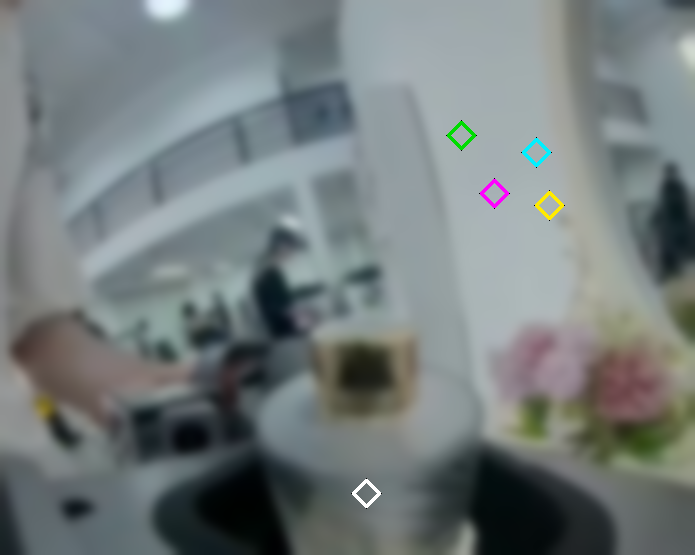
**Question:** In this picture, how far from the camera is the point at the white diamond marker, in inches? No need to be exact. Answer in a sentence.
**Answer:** The camera sees the point at the white diamond marker at a depth of 2 inches.

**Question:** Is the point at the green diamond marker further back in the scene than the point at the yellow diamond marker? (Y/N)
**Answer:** Y.

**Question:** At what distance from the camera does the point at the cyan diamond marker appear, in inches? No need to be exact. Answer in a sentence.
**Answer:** From the lens, the point at the cyan diamond marker is about 14 inches away.

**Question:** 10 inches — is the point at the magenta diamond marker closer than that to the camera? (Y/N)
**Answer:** N.

